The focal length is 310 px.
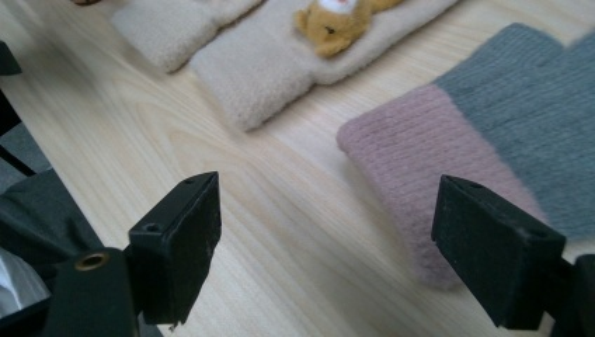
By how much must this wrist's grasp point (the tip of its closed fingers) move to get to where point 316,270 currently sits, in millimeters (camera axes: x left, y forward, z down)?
(0, 22, 36)

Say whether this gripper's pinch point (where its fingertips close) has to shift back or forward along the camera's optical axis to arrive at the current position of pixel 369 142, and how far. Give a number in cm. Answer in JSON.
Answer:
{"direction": "forward", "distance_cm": 2.0}

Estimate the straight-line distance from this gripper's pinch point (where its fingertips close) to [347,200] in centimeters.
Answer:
3.5

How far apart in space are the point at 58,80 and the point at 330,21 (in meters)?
0.229

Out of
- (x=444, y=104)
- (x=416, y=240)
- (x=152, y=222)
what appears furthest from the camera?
(x=444, y=104)

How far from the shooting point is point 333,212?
14.3 cm

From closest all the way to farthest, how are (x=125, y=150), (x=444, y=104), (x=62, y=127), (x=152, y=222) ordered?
(x=152, y=222) < (x=444, y=104) < (x=125, y=150) < (x=62, y=127)

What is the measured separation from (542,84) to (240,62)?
0.153 meters

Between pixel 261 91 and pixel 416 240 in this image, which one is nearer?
pixel 416 240

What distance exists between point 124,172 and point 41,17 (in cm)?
23.4

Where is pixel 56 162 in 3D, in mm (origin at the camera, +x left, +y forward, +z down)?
(163, 206, -5)

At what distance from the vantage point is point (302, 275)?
0.441 ft

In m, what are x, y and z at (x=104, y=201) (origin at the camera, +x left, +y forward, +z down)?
(0.115, 0.182, 0.019)

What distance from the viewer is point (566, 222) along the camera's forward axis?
0.105 metres

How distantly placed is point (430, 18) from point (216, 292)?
18.8cm

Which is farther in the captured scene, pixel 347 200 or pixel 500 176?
pixel 347 200

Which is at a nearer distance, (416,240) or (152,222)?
(152,222)

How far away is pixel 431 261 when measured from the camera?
0.106m

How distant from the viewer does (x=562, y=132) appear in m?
0.118

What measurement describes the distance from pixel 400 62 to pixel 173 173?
5.66 inches

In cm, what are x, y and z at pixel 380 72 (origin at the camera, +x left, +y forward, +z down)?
(-4.7, 16.9, -5.4)

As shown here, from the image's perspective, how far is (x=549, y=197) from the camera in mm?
109

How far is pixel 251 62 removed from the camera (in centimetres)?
18.3

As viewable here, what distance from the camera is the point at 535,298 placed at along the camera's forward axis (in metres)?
0.064

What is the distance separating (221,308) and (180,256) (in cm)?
8.2

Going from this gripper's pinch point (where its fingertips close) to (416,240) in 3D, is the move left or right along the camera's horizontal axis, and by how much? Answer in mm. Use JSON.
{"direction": "right", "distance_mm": 34}

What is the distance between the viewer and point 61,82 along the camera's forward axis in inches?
9.63
